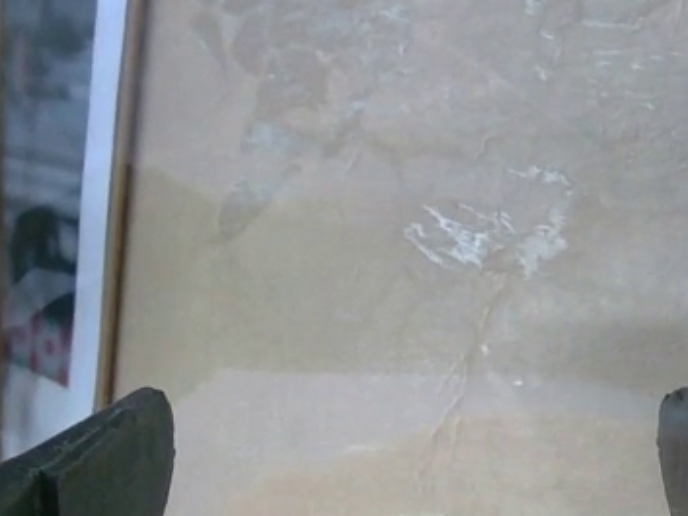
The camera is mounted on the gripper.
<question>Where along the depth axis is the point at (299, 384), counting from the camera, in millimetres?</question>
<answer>Around 245 millimetres.</answer>
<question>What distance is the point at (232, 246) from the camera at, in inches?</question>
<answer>Around 10.4 inches.</answer>
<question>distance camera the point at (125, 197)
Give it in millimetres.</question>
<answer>Around 298 millimetres.</answer>
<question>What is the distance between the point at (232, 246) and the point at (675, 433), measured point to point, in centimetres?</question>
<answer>Around 14.8 centimetres.</answer>
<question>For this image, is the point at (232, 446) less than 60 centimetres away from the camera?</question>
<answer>Yep.</answer>
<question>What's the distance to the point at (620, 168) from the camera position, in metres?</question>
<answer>Around 0.180 metres.</answer>
